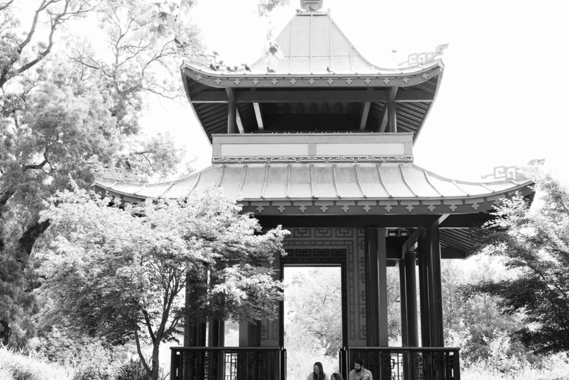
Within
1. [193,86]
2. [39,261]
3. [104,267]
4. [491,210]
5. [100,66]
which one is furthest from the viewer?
[100,66]

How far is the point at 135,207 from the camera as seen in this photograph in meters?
12.2

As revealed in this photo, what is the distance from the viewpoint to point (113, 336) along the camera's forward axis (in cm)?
1181

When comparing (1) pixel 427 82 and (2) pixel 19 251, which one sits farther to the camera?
(2) pixel 19 251

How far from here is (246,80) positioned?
1515 centimetres

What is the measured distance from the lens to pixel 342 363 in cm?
1433

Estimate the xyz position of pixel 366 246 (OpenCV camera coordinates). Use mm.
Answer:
(1668, 1145, 14237)

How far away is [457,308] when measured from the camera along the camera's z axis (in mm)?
34256

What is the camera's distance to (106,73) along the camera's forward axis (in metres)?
27.9

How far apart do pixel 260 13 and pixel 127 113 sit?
20.9 metres

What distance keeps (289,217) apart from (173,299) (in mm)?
3468

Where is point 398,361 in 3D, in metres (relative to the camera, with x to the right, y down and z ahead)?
(2.20, 3.29, 13.53)

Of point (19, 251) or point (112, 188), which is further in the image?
point (19, 251)

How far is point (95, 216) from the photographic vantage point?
38.5 ft

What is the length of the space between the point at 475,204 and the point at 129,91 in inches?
716

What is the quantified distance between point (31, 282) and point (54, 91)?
21.5ft

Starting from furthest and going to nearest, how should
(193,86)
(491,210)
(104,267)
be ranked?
(193,86) → (491,210) → (104,267)

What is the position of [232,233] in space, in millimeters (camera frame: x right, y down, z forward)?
(-856, 714, 11650)

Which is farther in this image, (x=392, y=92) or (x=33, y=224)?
(x=33, y=224)

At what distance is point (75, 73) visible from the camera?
27106 mm

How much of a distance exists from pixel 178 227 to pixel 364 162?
521 centimetres

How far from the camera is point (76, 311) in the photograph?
11347mm

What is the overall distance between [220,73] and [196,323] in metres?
5.66
